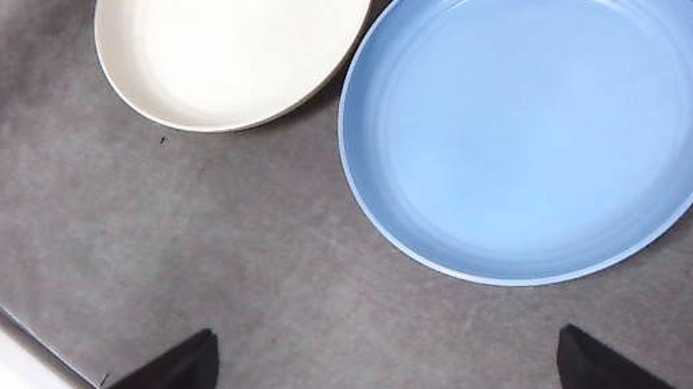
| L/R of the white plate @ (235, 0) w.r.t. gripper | left |
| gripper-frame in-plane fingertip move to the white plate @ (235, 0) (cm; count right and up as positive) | (-10.6, 4.8) |
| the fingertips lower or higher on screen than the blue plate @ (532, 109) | lower |
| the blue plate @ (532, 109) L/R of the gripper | right |
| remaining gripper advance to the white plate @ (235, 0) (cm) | 34.4 |
